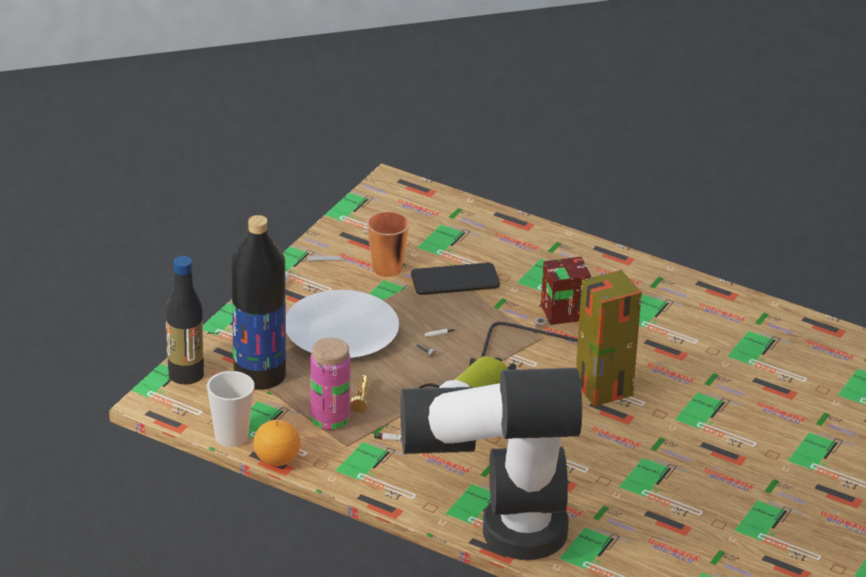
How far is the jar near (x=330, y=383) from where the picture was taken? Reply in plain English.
About 457 centimeters.
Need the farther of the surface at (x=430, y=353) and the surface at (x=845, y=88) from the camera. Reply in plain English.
The farther one is the surface at (x=845, y=88).
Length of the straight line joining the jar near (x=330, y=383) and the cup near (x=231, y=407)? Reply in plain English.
It comes to 17 centimeters.
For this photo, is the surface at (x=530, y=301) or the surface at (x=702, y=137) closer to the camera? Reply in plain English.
Should be the surface at (x=530, y=301).
